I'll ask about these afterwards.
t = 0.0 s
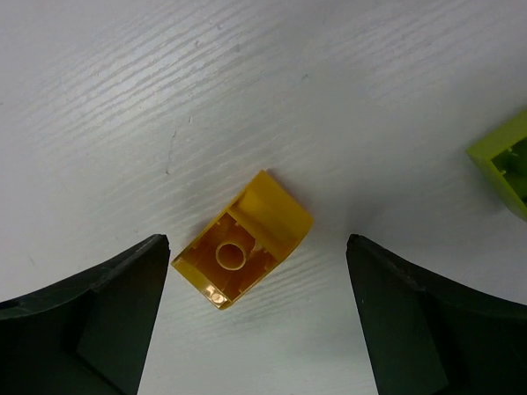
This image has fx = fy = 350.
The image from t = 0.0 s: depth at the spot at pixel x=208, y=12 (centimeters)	14
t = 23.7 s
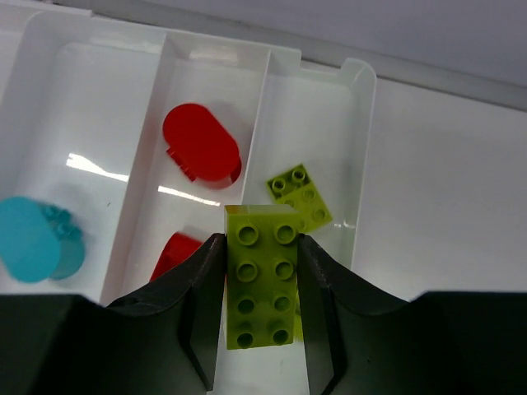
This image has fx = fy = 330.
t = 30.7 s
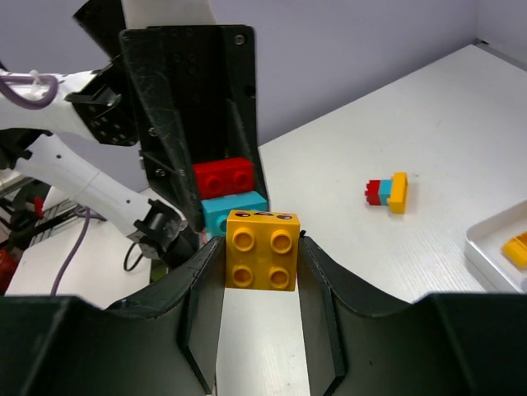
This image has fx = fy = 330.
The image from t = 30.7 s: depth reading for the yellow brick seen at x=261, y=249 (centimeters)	14
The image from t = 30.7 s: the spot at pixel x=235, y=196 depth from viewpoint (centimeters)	18
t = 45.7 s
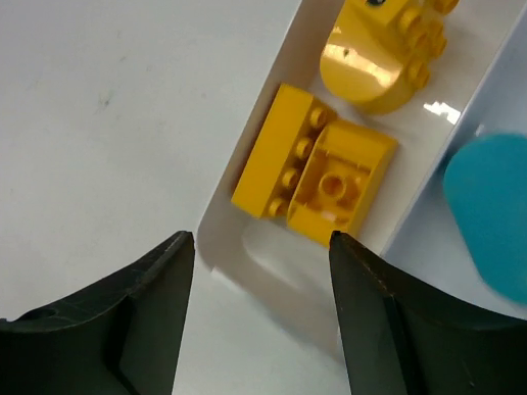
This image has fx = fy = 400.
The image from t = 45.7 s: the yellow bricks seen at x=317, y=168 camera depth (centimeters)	19
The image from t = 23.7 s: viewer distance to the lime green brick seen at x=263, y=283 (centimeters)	14
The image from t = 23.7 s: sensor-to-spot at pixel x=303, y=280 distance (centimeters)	12
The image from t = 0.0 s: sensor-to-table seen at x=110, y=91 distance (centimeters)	15
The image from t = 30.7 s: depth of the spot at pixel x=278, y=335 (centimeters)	48
